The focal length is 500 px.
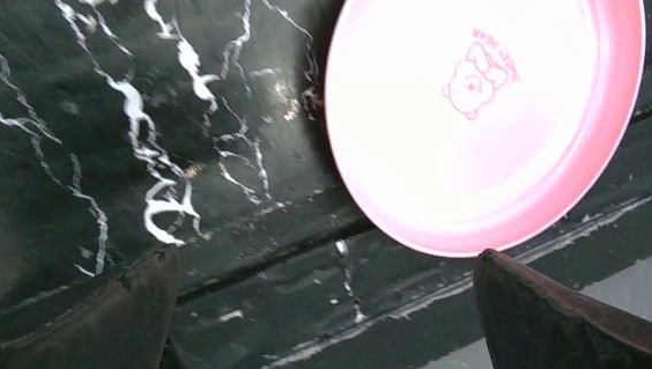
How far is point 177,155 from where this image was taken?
25.5 cm

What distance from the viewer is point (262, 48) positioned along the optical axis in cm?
25.1

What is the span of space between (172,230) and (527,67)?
0.735ft

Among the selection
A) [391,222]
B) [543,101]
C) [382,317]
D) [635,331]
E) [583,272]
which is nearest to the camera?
[635,331]

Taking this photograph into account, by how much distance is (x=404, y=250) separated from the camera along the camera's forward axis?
0.321m

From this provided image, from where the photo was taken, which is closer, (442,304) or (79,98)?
(79,98)

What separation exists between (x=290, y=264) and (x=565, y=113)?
0.640 ft

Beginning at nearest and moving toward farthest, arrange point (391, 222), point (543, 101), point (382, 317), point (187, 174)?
point (187, 174) < point (391, 222) < point (543, 101) < point (382, 317)

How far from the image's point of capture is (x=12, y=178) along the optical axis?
0.234 m

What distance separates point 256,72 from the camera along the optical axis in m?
0.254

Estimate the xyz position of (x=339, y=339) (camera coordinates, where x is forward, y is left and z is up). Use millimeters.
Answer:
(321, -9, -100)

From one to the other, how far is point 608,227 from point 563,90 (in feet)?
0.412

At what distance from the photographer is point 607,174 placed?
355 millimetres

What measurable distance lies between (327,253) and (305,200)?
4.0 cm

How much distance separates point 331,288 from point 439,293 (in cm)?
7.8

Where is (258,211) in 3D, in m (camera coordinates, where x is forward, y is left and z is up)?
(0.279, 0.037, -0.015)

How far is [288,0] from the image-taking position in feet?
0.814

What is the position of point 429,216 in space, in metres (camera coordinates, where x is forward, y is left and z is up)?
(0.299, -0.062, -0.020)

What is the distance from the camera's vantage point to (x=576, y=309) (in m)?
0.094

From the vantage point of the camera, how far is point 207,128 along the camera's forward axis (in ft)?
0.838

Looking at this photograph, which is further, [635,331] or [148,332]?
[148,332]

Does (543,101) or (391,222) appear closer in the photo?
(391,222)

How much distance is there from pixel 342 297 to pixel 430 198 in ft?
0.276
